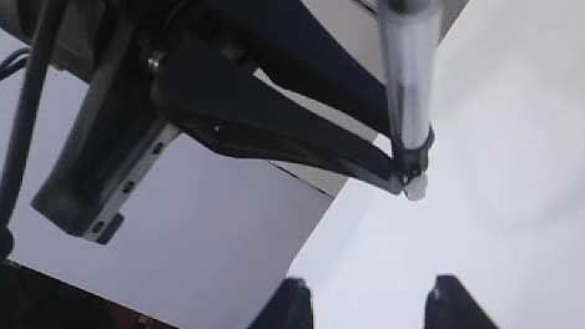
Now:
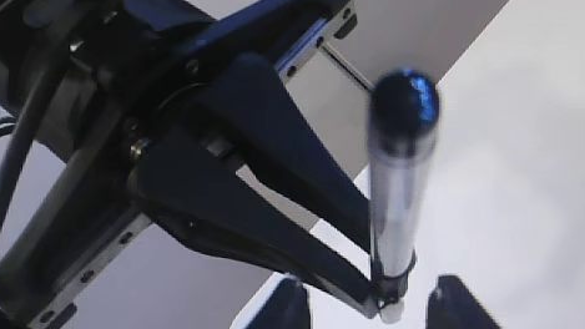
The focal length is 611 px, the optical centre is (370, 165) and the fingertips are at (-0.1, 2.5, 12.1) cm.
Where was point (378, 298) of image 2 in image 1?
[402, 174]
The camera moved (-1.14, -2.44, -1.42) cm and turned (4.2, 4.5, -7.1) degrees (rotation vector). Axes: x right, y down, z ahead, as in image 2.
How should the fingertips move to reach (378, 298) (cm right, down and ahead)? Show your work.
Same point in image 1: (402, 174)
Lens distortion: small
With the camera's turn undone = (402, 174) rotated by (-4.2, -4.5, 7.1) degrees = (350, 220)
Shift in y = 220 − 298 = -78 px
Pixels from centre = 220 − 165 = 55 px
Depth = (focal length × move down − pixels from centre × move ahead) / shift = (611 × (-2.44) − 55 × (-1.42)) / (-78) = (-1490.84 − (-78.1)) / (-78) = -1412.74 / (-78) = 18.1 cm
Right of the camera = (x − centre x) × depth / focal length = (378 − 370) × 18.1 / 611 = 0.2 cm
Down from the camera = (y − centre y) × depth / focal length = (298 − 165) × 18.1 / 611 = 3.9 cm
From the fingertips = (right, down, depth) − fingertips = (0.2, 3.9, 18.1) − (-0.1, 2.5, 12.1) = (0.3, 1.4, 6.0) cm
Between the fingers? no
